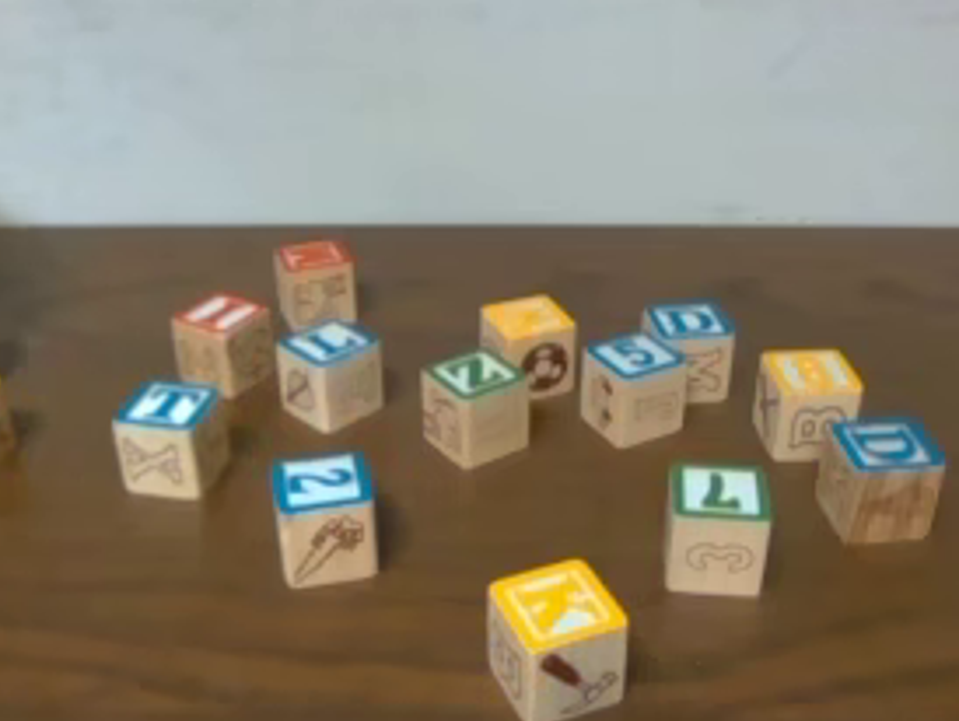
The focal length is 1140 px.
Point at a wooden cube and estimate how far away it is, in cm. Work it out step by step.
Position in the image: (558, 628)
Endpoints: (538, 571), (580, 716)
Size in the image = √((580 - 538)² + (716 - 571)²) = 151 px
Actual size ≈ 4.1 cm
Depth = focal length × actual size / size in the image = 1140 × 4.1 / 151 = 31.0 cm
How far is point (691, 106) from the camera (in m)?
0.575
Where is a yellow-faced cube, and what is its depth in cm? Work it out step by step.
Position in the image: (806, 379)
Endpoints: (808, 351), (808, 460)
Size in the image = 460 - 351 = 109 px
Actual size ≈ 4.0 cm
Depth = focal length × actual size / size in the image = 1140 × 4.0 / 109 = 41.8 cm
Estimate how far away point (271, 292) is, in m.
0.547
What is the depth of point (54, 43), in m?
0.571
